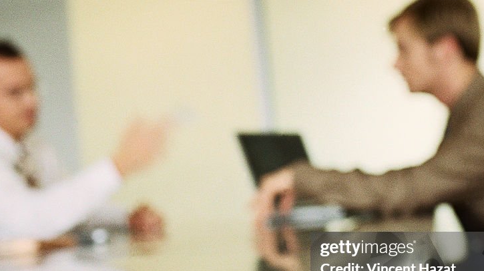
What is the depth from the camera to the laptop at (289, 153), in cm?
173.4
